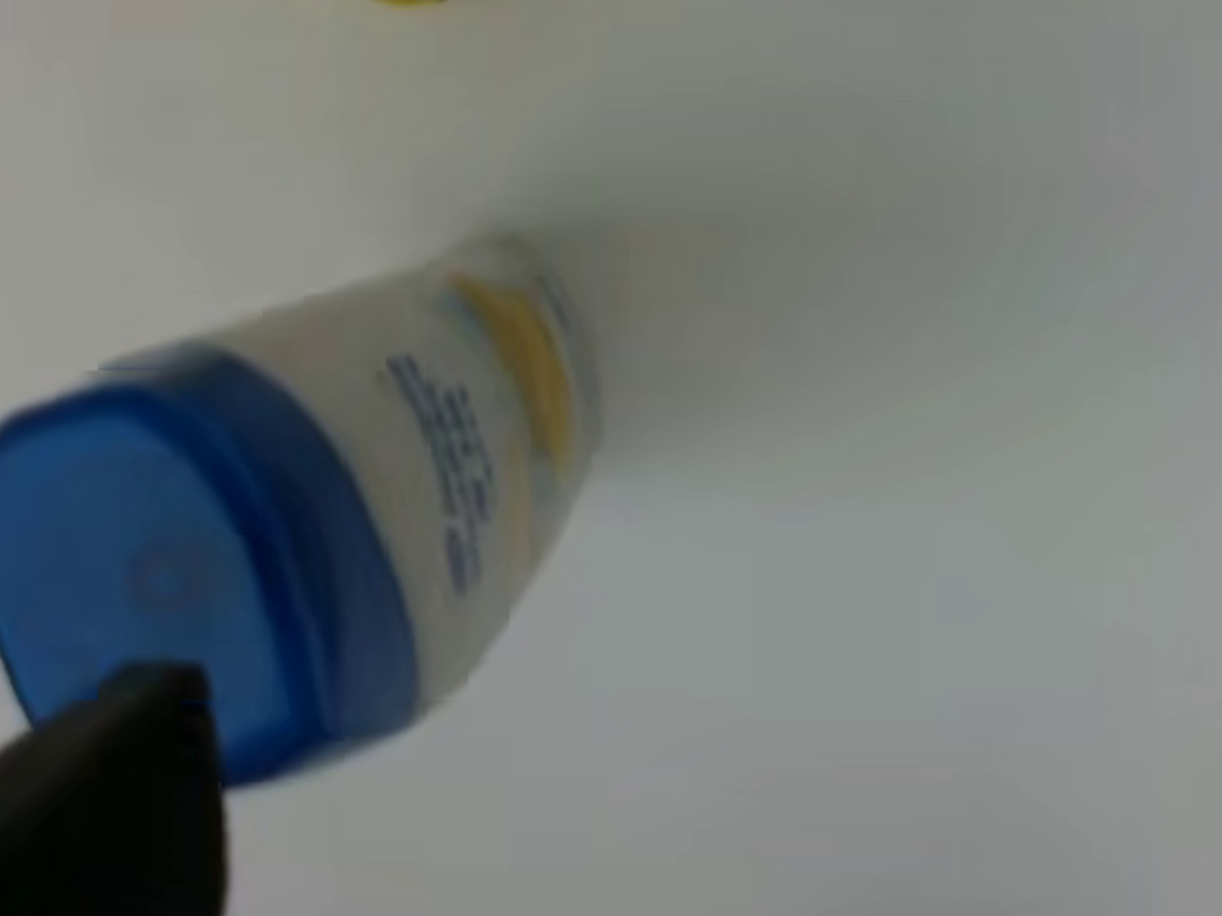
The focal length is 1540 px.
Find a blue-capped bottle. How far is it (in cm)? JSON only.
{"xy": [307, 503], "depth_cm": 16.5}
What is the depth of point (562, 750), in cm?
33.6
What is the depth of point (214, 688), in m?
0.158
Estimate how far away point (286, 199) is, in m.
0.327
